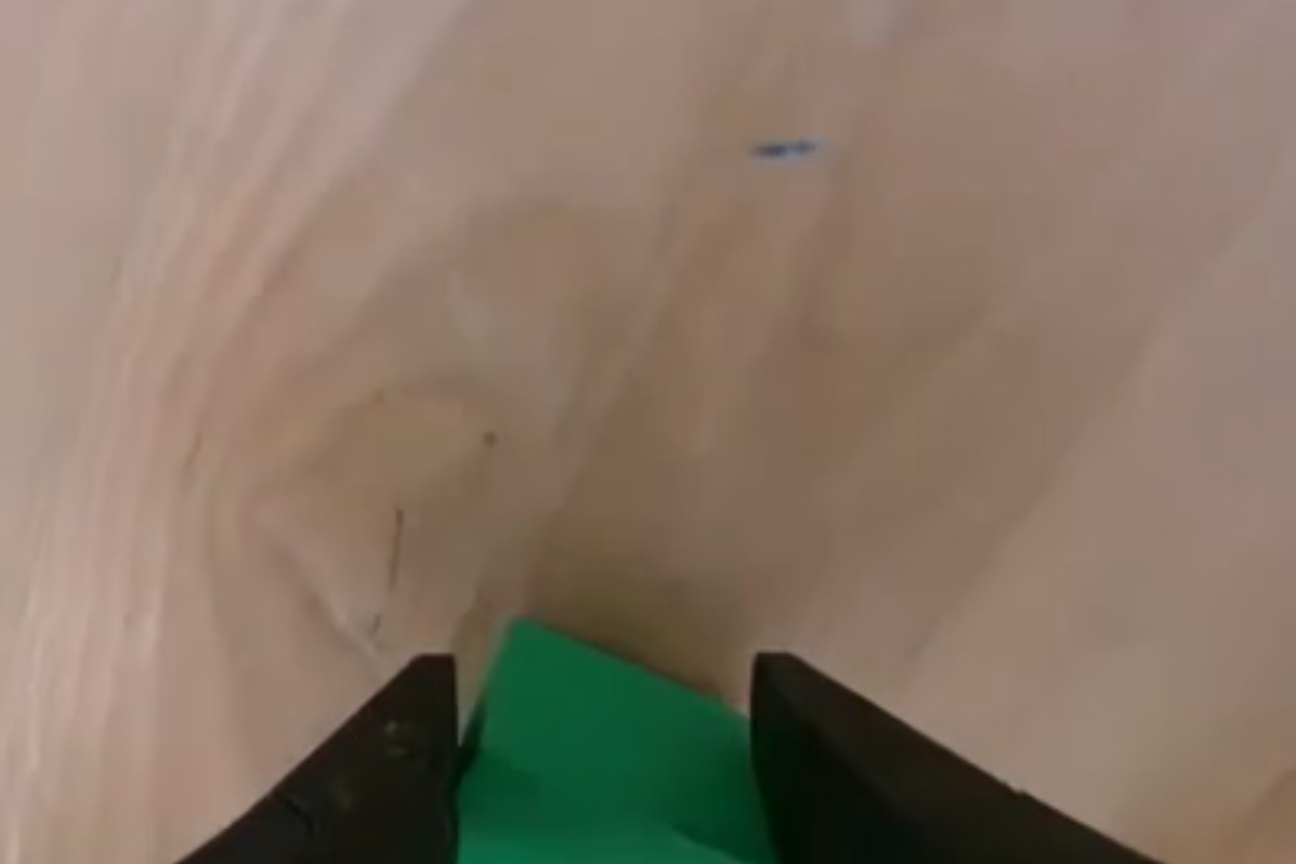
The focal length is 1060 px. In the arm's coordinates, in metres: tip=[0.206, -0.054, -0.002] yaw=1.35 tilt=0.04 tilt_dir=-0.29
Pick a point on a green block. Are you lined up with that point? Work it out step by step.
Green block: pixel (583, 833)
Going straight down, the gripper lands at: (593, 716)
Error right in the image ~ -0.002 m
Error up in the image ~ 0.000 m
Image right, in the arm's axes = (cos(yaw), sin(yaw)) = (cos(1.35), sin(1.35)) = (0.219, 0.976)
Image up, in the arm's axes = (-sin(yaw), cos(yaw)) = (-0.976, 0.219)
Move = error right * image right + error up * image up = -0.002 * (0.219, 0.976) + 0.000 * (-0.976, 0.219) = (0.000, -0.002) m
Goal = tip + move = (0.206, -0.054) + (0.000, -0.002) = (0.206, -0.056) m
Distance to move = sqrt(0.000**2 + (-0.002)**2) = 0.002 m
Lined up (within 0.02 m)? 0.002 < 0.02, so yes
